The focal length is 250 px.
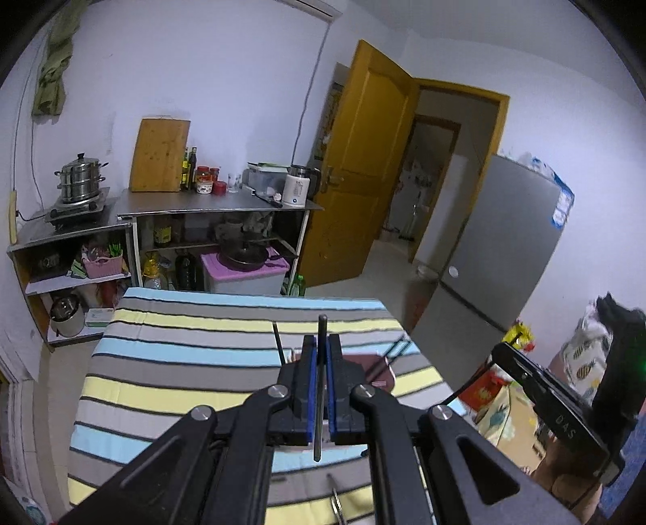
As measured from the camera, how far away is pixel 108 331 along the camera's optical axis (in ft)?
1.223

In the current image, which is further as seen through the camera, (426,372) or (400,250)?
(400,250)

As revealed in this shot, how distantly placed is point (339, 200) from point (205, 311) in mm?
1416

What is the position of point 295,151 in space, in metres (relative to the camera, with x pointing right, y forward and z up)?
(-0.179, 1.673, 0.936)

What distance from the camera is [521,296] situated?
2.980 ft

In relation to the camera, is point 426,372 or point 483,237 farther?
point 483,237

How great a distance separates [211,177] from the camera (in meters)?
1.354

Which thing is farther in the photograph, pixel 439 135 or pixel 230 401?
pixel 439 135

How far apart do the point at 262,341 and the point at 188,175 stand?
1250mm

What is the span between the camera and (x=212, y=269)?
1362 millimetres

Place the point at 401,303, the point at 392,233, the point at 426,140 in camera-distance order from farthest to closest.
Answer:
the point at 392,233
the point at 426,140
the point at 401,303

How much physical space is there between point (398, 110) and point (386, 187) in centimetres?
69.4

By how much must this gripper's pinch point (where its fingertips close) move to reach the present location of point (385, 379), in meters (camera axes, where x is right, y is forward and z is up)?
(0.098, 0.204, -0.115)

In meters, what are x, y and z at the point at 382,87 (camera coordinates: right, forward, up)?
(0.456, 1.358, 1.369)

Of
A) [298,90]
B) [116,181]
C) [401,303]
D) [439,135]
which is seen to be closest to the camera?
[116,181]

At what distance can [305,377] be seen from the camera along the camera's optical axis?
8.8cm

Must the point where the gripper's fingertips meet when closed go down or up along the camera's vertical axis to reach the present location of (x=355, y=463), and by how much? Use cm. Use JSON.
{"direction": "down", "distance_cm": 26.3}

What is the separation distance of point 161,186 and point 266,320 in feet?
3.844

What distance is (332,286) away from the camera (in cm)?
216.7

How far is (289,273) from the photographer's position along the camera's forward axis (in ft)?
5.600

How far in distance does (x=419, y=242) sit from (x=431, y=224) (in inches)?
11.66

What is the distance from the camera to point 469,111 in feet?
6.868

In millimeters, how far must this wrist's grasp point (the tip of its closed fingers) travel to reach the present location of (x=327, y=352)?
21

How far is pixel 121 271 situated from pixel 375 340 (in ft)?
3.774

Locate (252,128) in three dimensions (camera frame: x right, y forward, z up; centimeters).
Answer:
(-44.2, 137.8, 98.0)

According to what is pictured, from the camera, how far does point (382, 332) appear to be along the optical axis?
24.76 inches

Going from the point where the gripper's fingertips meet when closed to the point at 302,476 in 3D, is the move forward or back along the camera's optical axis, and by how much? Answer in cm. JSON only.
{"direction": "forward", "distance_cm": 14.9}
